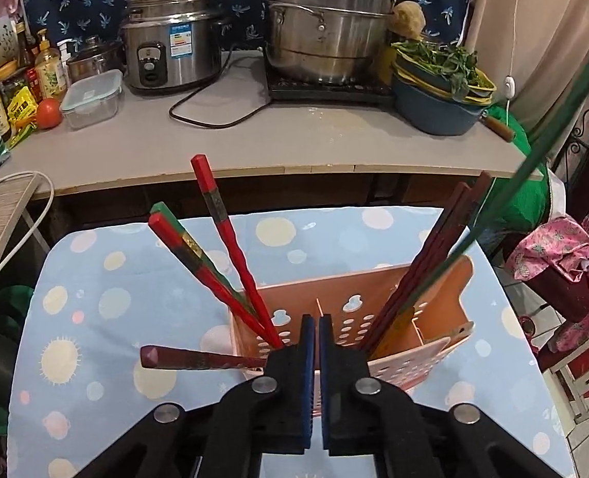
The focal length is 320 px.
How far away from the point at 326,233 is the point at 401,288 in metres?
0.219

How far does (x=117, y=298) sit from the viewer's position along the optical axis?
13.92 inches

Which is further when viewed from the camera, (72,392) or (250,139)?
(250,139)

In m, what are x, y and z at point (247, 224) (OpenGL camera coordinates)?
(-0.066, 0.020, -0.442)

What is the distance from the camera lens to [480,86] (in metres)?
0.506

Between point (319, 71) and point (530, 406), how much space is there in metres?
0.685

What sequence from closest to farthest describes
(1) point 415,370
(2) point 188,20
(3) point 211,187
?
1. (3) point 211,187
2. (1) point 415,370
3. (2) point 188,20

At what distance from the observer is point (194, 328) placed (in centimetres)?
33.7

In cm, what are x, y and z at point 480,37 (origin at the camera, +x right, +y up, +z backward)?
(56.9, 64.1, -71.7)

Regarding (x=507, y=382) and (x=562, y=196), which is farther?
(x=562, y=196)

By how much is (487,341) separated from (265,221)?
0.343 metres

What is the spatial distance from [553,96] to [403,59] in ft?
2.579

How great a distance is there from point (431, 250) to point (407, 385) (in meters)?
0.159

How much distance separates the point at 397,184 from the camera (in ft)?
2.383

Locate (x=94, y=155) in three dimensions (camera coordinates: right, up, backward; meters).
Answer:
(-0.375, 0.154, -0.492)

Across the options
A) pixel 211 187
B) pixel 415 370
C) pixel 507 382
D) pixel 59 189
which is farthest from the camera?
pixel 59 189

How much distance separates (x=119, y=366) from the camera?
296mm

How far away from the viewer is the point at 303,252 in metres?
0.413

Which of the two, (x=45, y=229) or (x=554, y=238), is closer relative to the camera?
(x=45, y=229)

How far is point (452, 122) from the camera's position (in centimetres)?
57.0

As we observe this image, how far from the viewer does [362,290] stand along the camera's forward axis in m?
0.234

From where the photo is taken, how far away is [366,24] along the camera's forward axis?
0.513 meters

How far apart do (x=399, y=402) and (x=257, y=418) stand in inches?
1.37
